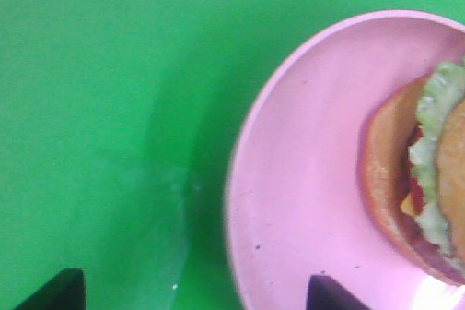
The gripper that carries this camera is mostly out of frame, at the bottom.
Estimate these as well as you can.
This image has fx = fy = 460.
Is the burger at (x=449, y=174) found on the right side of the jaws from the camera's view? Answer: Yes
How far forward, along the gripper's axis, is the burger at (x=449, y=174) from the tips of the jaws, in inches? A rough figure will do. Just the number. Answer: 3
